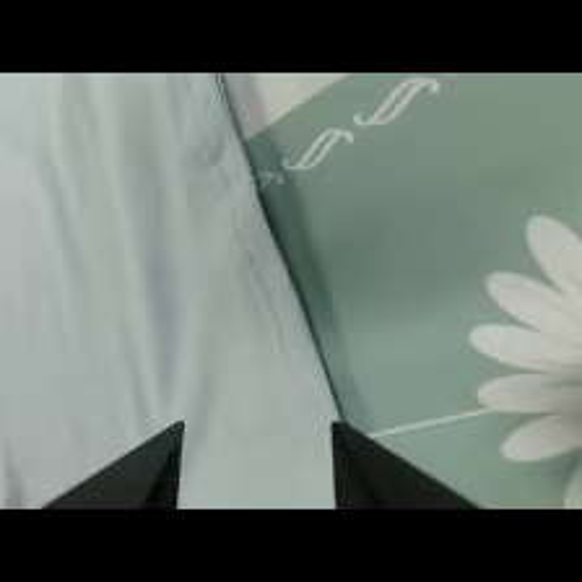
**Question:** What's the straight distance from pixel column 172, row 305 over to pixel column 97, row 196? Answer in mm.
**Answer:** 74

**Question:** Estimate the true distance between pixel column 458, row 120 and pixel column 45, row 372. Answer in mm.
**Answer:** 293

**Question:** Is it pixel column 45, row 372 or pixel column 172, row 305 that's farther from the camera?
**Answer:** pixel column 45, row 372

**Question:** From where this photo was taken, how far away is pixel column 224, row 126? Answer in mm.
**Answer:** 261

